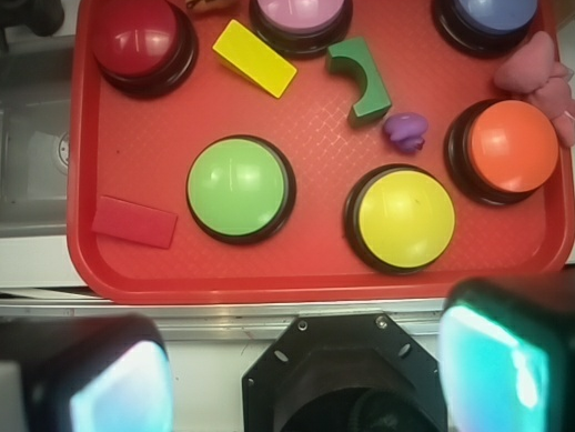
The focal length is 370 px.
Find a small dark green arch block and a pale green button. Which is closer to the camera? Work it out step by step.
Small dark green arch block: at (361, 86), depth ≈ 28.9 cm
Pale green button: at (238, 188), depth ≈ 26.0 cm
Depths: 26.0 < 28.9
Closer: pale green button
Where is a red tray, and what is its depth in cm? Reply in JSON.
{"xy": [306, 261], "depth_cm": 29.0}
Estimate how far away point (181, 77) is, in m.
0.294
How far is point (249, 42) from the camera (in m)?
0.283
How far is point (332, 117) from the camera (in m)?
0.298
